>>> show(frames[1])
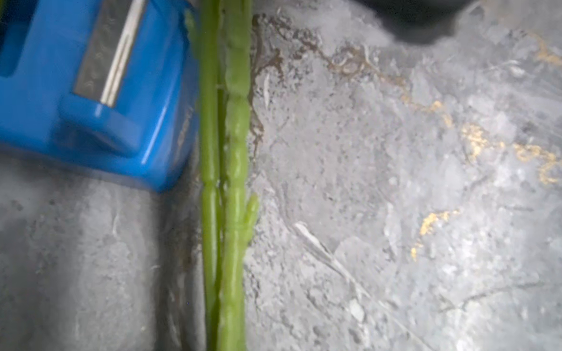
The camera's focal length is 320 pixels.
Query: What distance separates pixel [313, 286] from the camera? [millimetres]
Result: 97 mm
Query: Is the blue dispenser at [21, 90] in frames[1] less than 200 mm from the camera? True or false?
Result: true
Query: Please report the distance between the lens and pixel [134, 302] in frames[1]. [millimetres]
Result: 92 mm
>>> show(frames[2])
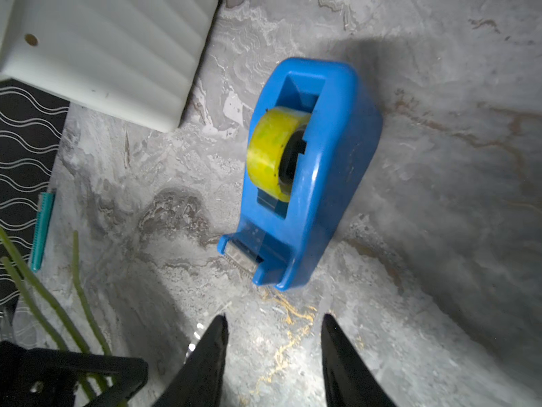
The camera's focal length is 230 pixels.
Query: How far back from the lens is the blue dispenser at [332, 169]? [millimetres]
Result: 106 mm
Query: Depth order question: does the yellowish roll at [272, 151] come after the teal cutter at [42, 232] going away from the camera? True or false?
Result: false
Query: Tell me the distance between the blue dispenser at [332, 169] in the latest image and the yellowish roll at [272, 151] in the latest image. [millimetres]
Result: 30 mm
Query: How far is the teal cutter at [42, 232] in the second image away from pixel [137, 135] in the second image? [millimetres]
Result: 320 mm
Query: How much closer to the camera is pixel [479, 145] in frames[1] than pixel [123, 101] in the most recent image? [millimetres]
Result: 84 mm
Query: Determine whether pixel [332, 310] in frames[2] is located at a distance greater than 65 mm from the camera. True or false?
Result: true
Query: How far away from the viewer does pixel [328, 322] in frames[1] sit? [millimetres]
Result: 97 mm
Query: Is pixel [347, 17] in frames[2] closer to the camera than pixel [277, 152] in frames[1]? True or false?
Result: false
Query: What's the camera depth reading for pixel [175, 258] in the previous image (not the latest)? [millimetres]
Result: 94 mm
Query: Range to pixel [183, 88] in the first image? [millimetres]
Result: 86 mm
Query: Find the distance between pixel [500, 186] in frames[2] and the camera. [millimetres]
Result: 102 mm
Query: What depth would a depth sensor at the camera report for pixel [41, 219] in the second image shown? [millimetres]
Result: 430 mm
